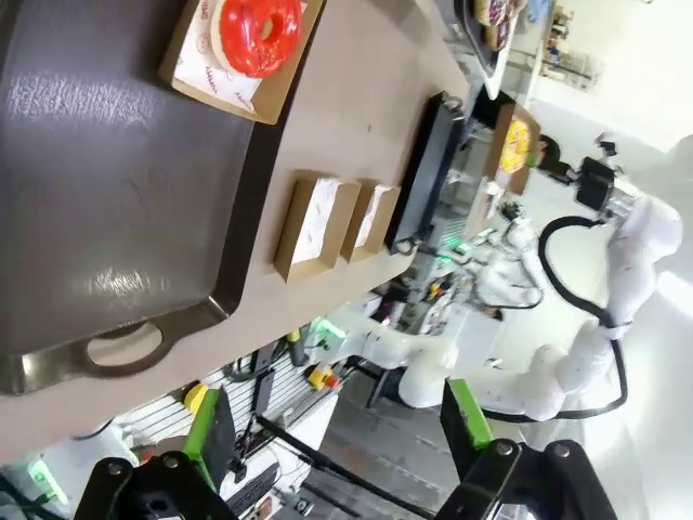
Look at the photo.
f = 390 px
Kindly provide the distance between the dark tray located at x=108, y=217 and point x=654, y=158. 4991 mm.
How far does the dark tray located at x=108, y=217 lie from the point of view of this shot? 262 mm.
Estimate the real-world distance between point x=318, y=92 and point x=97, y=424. 447 mm.
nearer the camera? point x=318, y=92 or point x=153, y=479 Point x=153, y=479.
